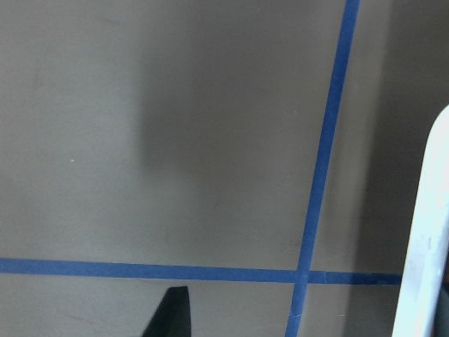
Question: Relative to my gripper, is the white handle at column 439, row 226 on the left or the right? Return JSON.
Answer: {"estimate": "right"}

